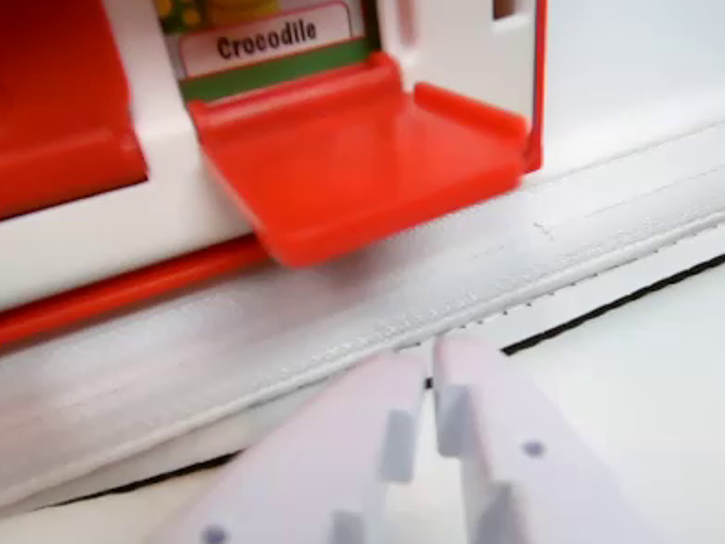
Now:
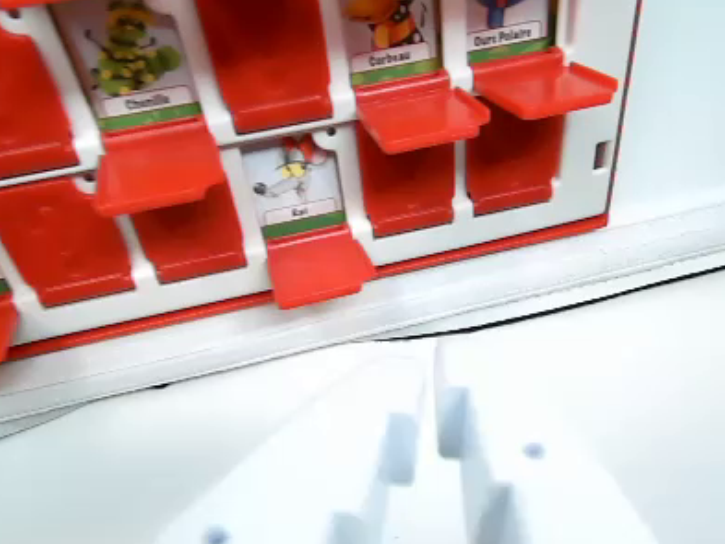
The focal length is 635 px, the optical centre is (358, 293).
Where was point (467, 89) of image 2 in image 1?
out of view
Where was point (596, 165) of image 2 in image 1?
[499, 10]
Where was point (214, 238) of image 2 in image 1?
out of view
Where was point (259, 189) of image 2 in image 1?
out of view
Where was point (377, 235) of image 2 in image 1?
out of view
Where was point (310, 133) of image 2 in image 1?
out of view
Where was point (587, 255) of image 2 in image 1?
[509, 243]
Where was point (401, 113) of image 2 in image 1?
out of view
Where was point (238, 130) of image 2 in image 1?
out of view
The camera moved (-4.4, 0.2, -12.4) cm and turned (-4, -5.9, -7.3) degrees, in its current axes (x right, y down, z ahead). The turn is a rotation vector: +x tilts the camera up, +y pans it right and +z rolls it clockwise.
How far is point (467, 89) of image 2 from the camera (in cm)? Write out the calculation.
Match in image 1: out of view, so can't triangulate
Estimated depth ≈ 16.9 cm
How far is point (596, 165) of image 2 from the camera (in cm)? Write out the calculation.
Match in image 1: (499, 10)
Lens distortion: small
Without the rotation = (499, 10) rotated by (4, 5.9, 7.3) degrees = (616, -29)
Disparity in y = -29 − 165 = -194 px
Pixels from centre = -29 − 293 = -322 px
Depth = (focal length × move down − pixels from centre × move ahead) ÷ disparity = (635 × 0.2 − (-322) × (-12.4)) ÷ (-194) = (127 − 3992.8) ÷ (-194) = -3865.8 ÷ (-194) = 19.9 cm
